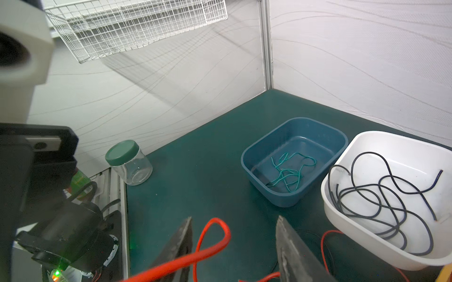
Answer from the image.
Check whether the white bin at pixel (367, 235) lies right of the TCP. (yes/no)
yes
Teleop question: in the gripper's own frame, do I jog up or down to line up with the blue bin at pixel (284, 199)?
down
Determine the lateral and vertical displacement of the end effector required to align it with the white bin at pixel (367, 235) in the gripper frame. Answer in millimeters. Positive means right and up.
(199, -139)
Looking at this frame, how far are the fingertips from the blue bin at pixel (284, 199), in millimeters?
246
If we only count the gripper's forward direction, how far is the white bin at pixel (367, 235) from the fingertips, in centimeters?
8.1
